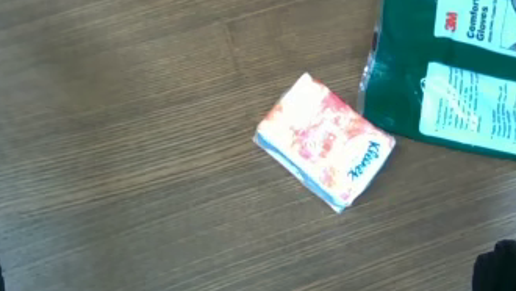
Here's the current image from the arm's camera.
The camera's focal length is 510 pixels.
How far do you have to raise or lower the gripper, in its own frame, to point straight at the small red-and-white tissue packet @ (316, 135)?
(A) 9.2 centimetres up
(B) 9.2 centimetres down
B
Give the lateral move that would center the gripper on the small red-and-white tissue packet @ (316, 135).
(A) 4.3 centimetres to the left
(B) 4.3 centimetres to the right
B
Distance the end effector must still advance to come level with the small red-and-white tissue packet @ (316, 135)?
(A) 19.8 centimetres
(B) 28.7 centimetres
A
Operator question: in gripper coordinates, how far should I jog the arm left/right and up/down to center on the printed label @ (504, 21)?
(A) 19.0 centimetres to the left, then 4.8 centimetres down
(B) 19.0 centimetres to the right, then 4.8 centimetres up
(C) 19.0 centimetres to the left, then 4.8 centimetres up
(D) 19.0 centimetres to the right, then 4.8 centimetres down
D
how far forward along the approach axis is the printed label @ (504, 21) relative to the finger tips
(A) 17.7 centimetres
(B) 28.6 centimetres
B
